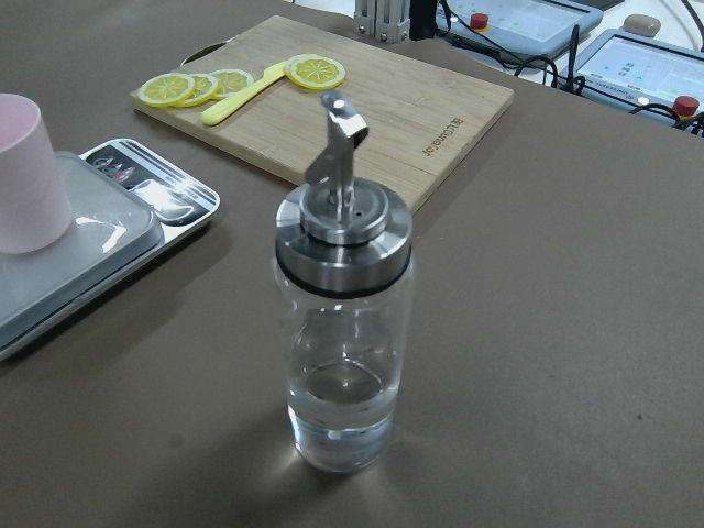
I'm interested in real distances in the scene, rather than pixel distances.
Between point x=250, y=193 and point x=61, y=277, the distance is 168 mm.
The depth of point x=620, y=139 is 504 mm.
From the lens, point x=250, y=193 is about 447 mm away.
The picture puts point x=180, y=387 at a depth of 321 mm.
